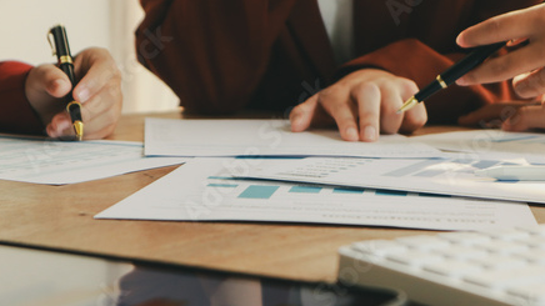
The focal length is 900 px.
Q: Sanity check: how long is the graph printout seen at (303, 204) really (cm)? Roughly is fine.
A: 29
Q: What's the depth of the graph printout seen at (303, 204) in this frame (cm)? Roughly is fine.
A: 60
